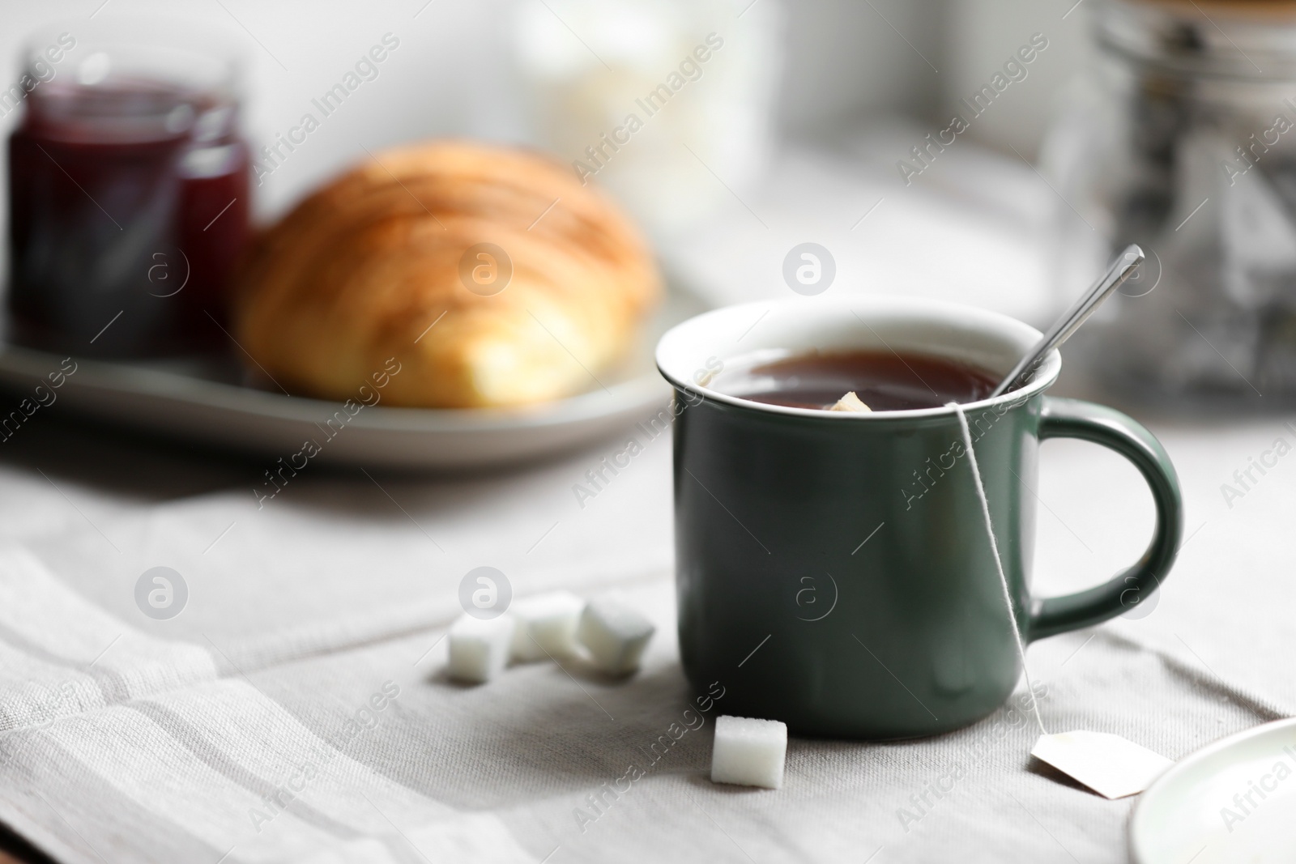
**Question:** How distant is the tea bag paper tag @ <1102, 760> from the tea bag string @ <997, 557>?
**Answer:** 5.2 cm

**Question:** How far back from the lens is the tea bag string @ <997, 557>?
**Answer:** 47.2 cm

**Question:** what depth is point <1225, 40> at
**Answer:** 65.4 cm

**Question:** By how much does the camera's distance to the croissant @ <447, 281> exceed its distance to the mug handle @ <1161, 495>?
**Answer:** 17.9 cm

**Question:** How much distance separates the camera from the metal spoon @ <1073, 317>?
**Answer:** 46.6 cm

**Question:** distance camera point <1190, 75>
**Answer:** 66.4 cm

